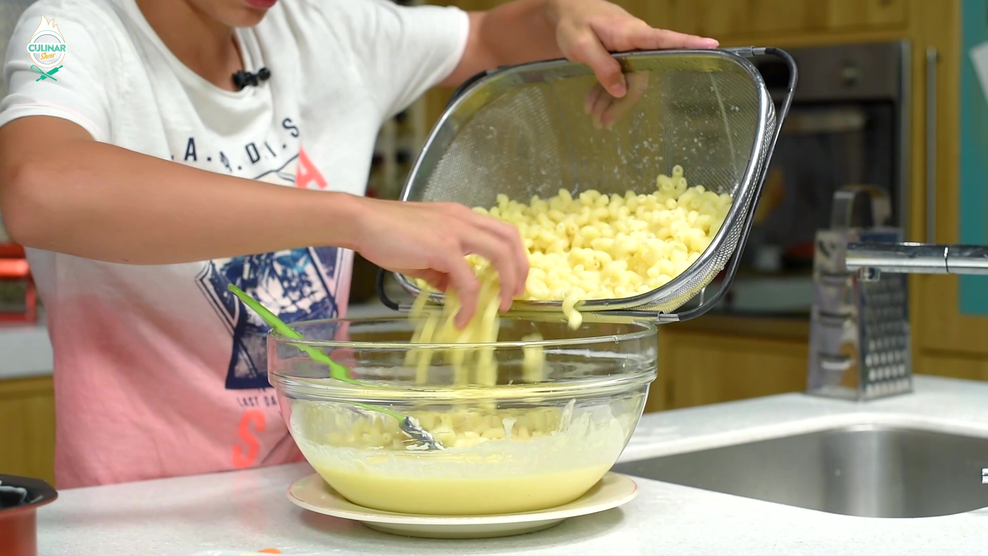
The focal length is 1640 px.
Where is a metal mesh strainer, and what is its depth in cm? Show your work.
Pixel: (621, 157)
Edge pixels: (420, 154), (773, 145)
Apparent size = √((773 - 420)² + (154 - 145)²) = 353 px
True size ≈ 29.4 cm
Depth = focal length × true size / apparent size = 1640 × 29.4 / 353 = 136.6 cm
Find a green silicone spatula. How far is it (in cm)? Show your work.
Pixel: (337, 369)
Edge pixels: (226, 286), (442, 448)
Apparent size = √((442 - 226)² + (448 - 286)²) = 270 px
True size ≈ 18.5 cm
Depth = focal length × true size / apparent size = 1640 × 18.5 / 270 = 112.4 cm
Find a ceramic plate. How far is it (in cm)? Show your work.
Pixel: (460, 525)
Edge pixels: (288, 499), (635, 492)
Apparent size = √((635 - 288)² + (499 - 492)²) = 347 px
True size ≈ 23.8 cm
Depth = focal length × true size / apparent size = 1640 × 23.8 / 347 = 112.5 cm
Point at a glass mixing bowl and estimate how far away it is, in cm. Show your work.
Pixel: (463, 412)
Edge pixels: (283, 415), (641, 409)
Apparent size = √((641 - 283)² + (415 - 409)²) = 358 px
True size ≈ 24.4 cm
Depth = focal length × true size / apparent size = 1640 × 24.4 / 358 = 111.8 cm
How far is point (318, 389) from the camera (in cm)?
112.6
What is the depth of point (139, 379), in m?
1.416
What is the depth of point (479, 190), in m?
1.429
